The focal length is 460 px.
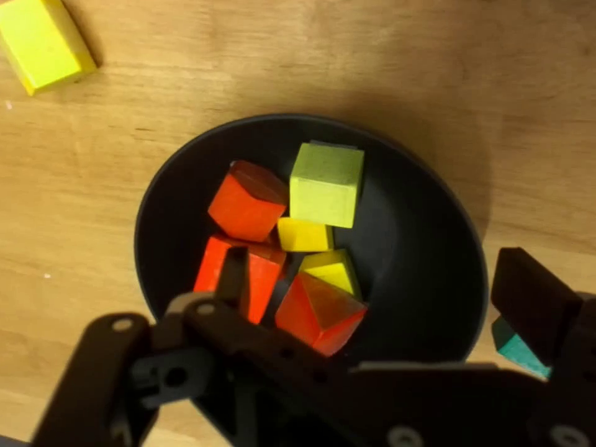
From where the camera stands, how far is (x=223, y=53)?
24.2 centimetres

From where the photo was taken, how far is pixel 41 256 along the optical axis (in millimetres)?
336

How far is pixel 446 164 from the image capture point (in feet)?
0.796

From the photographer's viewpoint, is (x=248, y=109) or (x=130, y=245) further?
(x=130, y=245)

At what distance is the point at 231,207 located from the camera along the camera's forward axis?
23.6cm

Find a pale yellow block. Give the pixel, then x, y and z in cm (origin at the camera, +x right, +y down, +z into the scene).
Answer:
[327,187], at (1.4, -1.8, 22.0)

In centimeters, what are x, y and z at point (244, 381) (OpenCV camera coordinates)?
(-1.1, 3.2, 9.2)

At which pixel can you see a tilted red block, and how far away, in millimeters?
(321, 313), 241 millimeters

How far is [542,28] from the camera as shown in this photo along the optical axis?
206 millimetres

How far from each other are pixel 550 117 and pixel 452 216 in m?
0.070

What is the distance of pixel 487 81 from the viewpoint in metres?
0.221

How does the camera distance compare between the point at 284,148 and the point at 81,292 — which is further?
the point at 81,292

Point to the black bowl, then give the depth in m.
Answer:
(429,248), 0.243 m

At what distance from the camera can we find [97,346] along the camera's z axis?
9.8 cm

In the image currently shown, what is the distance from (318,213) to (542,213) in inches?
4.76

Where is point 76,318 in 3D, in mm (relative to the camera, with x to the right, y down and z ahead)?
(-174, 75, 357)

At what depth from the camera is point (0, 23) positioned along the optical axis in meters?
0.222

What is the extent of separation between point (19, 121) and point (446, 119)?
25.9 cm

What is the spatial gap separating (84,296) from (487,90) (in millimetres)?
307

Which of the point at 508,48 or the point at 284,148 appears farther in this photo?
the point at 284,148
